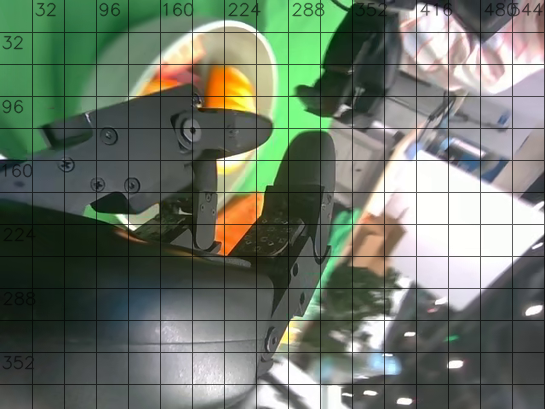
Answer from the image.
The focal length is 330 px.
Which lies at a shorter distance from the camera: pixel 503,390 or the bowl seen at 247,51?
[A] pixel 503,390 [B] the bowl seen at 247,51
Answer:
B
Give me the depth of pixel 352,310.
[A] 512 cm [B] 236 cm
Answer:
A
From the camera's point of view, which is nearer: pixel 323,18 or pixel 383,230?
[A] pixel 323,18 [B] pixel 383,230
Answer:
A
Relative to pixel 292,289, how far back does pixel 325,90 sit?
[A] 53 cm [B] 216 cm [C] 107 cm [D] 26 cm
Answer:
D
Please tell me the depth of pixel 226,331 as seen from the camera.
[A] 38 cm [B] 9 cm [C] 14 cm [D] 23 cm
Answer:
B
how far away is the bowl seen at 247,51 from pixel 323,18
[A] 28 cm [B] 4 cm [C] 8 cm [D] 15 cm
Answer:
A
